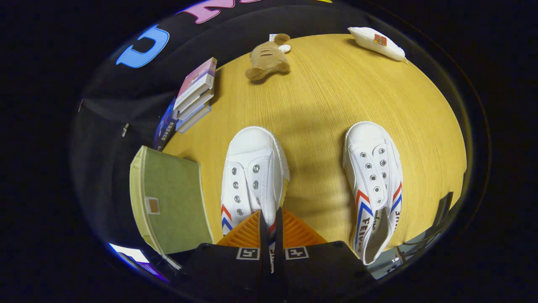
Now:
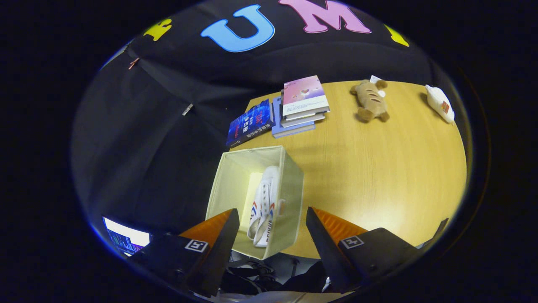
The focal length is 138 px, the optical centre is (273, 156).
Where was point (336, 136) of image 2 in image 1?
[227, 112]
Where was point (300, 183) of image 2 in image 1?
[193, 176]
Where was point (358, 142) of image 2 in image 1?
[250, 110]
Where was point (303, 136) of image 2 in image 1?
[200, 124]
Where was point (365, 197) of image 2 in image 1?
hidden
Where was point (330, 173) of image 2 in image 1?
[222, 157]
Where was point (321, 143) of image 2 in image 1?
[214, 125]
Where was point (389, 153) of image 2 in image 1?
[294, 109]
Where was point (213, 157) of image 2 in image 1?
hidden
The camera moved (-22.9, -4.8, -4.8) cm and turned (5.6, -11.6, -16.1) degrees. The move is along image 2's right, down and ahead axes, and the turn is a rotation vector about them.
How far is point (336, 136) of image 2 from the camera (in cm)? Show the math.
Same point in image 1: (227, 112)
Lens distortion: too large to triangulate
Depth ≈ 43.3 cm
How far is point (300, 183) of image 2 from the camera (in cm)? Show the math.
Same point in image 1: (193, 176)
Lens distortion: too large to triangulate
Depth ≈ 38.6 cm
